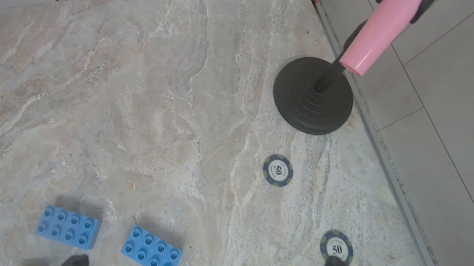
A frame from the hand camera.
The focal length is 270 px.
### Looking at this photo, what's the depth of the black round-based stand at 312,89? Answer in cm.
39.2 cm

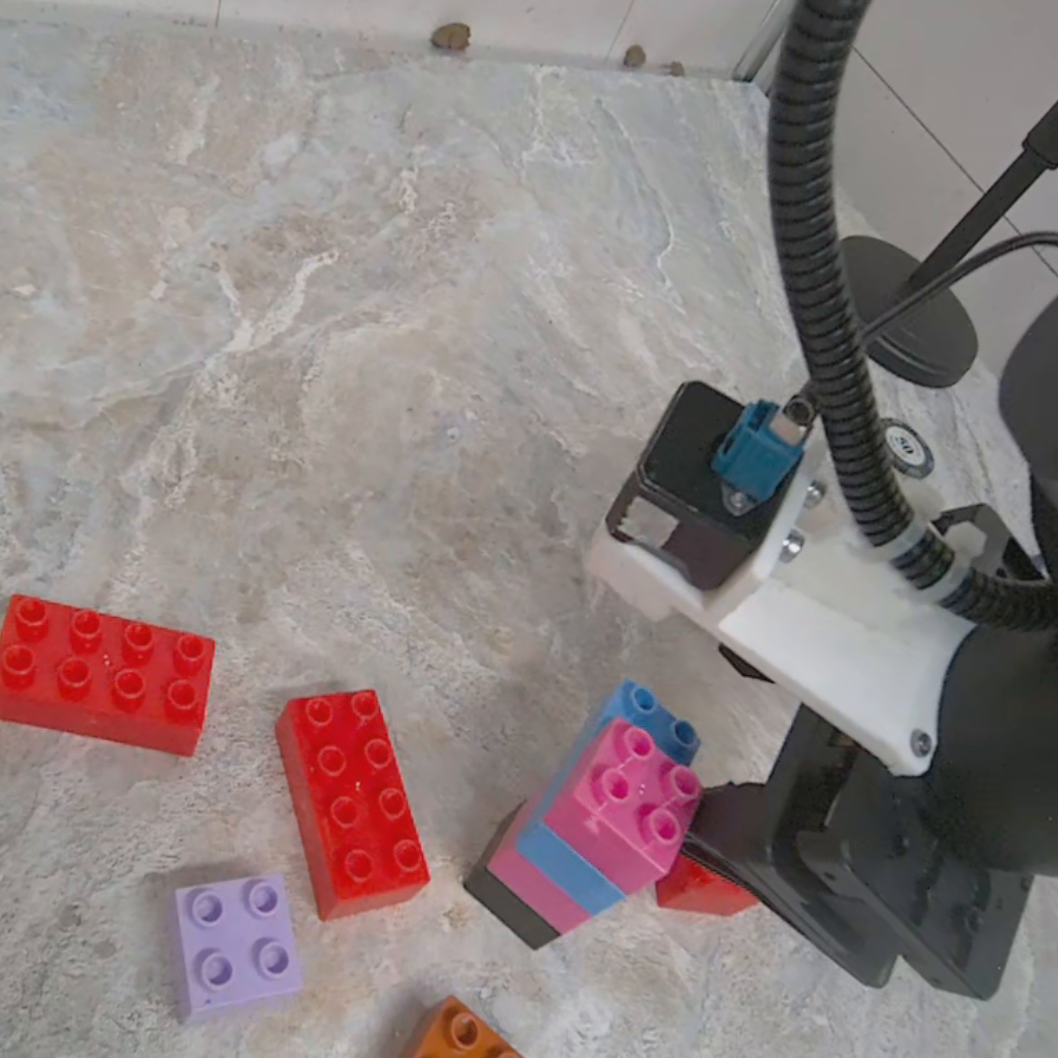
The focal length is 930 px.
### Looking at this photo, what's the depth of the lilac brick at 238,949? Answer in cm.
24.9 cm

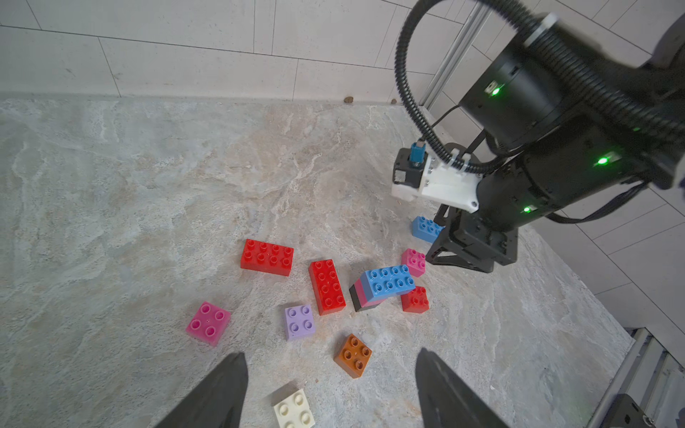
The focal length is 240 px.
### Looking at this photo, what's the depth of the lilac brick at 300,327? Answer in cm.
26.8 cm

